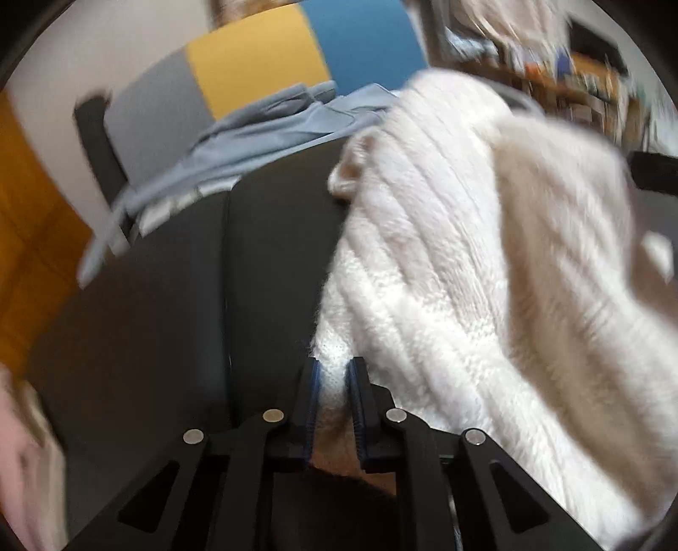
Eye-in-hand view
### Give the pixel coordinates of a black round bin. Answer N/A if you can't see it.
N/A

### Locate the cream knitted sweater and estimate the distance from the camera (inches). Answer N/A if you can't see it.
(444, 263), 4.3 in

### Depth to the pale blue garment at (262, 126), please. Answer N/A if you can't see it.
21.5 in

